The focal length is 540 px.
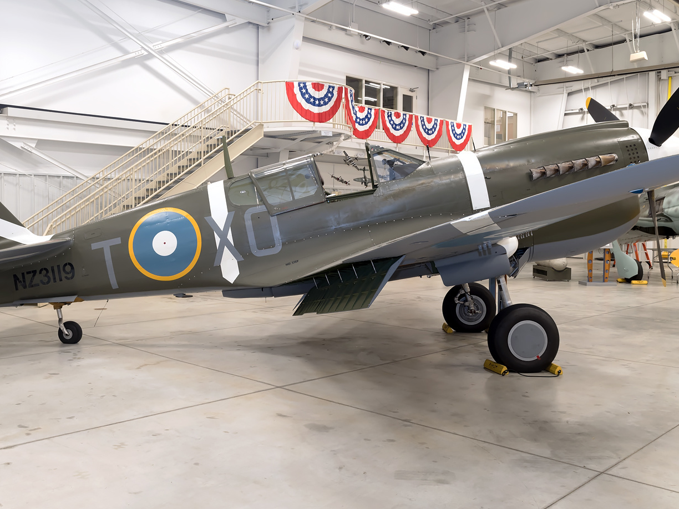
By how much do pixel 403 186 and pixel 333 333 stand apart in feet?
9.07

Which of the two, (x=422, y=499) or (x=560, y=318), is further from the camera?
(x=560, y=318)

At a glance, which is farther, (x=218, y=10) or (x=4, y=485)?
(x=218, y=10)

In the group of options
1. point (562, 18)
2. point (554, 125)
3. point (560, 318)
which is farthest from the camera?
point (554, 125)

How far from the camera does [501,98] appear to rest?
28303 mm

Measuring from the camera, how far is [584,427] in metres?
3.93

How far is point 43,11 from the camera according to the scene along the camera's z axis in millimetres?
13236

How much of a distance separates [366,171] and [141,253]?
2637 millimetres

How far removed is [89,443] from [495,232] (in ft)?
11.6

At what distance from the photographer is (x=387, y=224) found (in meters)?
5.49

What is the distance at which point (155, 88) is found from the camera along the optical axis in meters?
15.4

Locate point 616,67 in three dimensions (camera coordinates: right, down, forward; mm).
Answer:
(13268, -8974, 26696)

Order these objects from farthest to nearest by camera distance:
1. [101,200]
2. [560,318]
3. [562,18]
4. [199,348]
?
[562,18], [101,200], [560,318], [199,348]

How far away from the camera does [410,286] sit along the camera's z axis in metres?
14.0

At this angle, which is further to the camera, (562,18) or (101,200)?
(562,18)

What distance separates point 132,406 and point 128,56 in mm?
13126

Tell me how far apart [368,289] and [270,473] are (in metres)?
2.12

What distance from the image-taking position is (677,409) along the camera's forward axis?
173 inches

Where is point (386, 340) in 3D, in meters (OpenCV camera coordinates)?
(0.60, 1.12, 7.00)

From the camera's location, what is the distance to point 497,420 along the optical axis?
404 centimetres

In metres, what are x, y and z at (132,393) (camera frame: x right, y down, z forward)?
(-1.83, 1.22, 4.62)

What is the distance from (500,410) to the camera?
427 centimetres

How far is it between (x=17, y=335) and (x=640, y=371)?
7.56m
